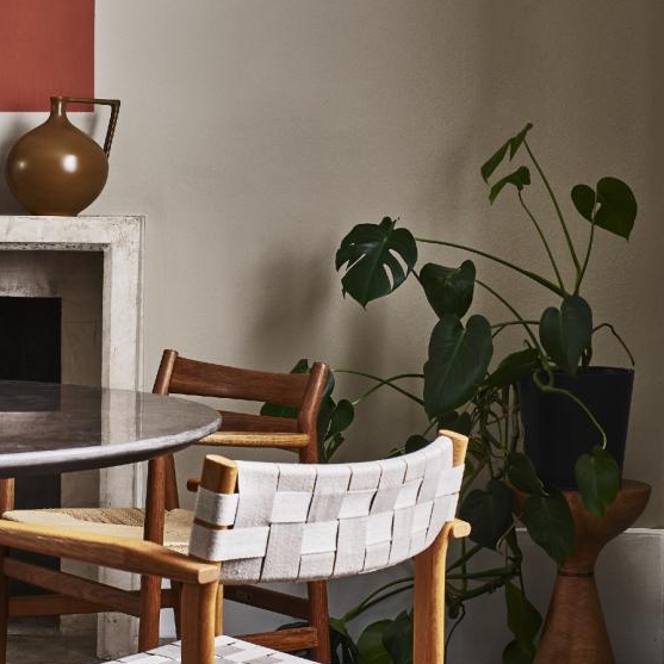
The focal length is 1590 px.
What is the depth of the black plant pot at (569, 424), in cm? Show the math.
Endpoints: (563, 374), (563, 493)
Real size: about 27.0 cm
Size in pixels = 493 - 374 = 119 px
Distance = focal length * real size / size in pixels = 1590 * 27.0 / 119 = 360.8 cm
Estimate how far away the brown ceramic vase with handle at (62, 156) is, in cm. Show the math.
Endpoints: (62, 97), (62, 217)
Real size: about 29.0 cm
Size in pixels = 217 - 97 = 120 px
Distance = focal length * real size / size in pixels = 1590 * 29.0 / 120 = 384.2 cm
